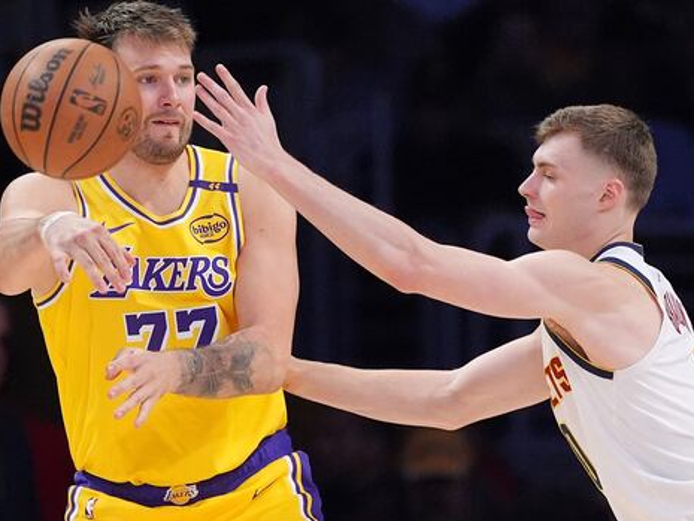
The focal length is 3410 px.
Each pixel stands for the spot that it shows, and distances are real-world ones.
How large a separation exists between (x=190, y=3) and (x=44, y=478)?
233 inches

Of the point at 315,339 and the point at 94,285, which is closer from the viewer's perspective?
the point at 94,285

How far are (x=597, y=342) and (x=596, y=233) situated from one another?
2.15 feet

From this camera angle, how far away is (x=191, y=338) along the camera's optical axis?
12.0 meters

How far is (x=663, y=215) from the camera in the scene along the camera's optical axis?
21594mm

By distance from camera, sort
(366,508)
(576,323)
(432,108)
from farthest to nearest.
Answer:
(432,108) > (366,508) > (576,323)

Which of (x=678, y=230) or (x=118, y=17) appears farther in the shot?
(x=678, y=230)

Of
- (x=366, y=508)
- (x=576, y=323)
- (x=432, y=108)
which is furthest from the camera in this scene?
(x=432, y=108)

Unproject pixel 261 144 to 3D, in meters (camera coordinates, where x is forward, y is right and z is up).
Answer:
(10.93, -0.27, 0.37)

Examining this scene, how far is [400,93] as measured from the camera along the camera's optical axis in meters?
23.1

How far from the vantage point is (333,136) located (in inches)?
841

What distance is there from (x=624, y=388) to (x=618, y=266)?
1.49ft

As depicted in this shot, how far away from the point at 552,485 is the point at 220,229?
6063mm

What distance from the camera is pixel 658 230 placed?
20454 mm

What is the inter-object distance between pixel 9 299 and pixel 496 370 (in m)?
7.70

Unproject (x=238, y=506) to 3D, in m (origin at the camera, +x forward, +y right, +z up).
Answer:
(12.05, -0.38, -0.87)

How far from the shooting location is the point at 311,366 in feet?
41.7

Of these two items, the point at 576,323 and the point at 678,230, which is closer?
the point at 576,323

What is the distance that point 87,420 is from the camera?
12110mm

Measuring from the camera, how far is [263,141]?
431 inches

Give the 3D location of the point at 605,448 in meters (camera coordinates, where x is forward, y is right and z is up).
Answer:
(11.37, 0.86, -0.63)

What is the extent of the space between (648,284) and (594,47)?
465 inches

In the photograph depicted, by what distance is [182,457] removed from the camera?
39.5 ft
